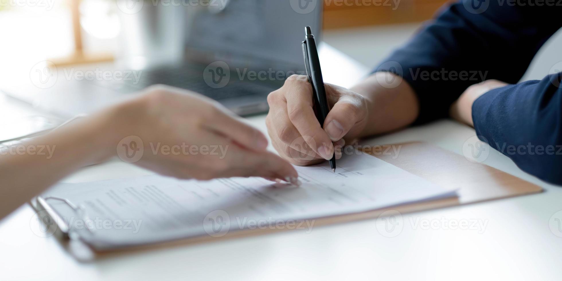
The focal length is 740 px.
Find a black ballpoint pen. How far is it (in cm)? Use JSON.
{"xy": [316, 81], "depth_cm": 56.7}
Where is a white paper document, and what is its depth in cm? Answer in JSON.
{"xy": [230, 203], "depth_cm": 49.7}
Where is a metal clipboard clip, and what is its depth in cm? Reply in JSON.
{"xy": [59, 219], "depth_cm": 47.8}
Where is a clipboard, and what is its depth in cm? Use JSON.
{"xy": [409, 162], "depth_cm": 57.0}
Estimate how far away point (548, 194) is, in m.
0.519
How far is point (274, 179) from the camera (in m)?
0.530
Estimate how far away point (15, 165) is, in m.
0.468
